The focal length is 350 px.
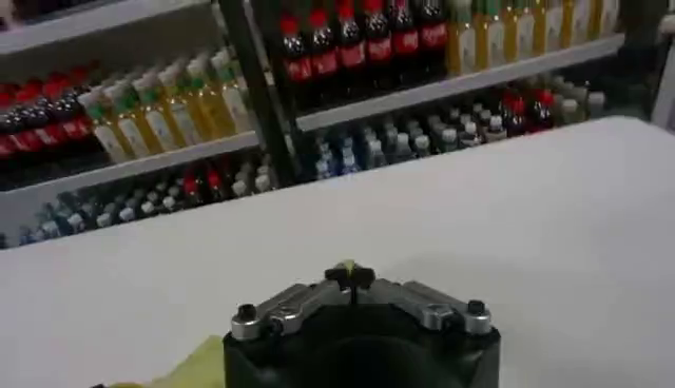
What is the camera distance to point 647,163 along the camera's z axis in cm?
35.1

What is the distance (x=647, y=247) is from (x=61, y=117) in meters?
1.19

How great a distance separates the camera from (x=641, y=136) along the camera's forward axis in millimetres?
395

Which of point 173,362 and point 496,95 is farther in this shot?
point 496,95

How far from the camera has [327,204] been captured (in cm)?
41.7

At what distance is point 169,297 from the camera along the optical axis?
0.34m

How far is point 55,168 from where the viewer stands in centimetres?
97.6

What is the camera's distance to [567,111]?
980 mm

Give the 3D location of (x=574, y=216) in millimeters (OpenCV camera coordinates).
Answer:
(208, 14, 310)

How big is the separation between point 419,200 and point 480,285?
0.438 feet

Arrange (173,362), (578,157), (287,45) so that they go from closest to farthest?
(173,362) < (578,157) < (287,45)

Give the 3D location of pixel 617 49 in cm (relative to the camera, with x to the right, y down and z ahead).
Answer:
(72.7, -40.0, 91.0)

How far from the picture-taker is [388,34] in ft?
2.90

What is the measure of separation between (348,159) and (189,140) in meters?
0.45

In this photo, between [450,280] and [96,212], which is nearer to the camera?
[450,280]

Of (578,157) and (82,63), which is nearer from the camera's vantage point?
(578,157)

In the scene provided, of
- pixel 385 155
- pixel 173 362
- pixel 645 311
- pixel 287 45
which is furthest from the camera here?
pixel 385 155

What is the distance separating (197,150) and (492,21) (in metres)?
0.84

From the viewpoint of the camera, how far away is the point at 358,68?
918 mm

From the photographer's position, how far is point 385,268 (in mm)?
307

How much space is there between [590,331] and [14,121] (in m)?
1.26

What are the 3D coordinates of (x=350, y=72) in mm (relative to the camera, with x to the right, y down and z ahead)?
(24, -340, 923)

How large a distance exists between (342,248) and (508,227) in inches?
6.12
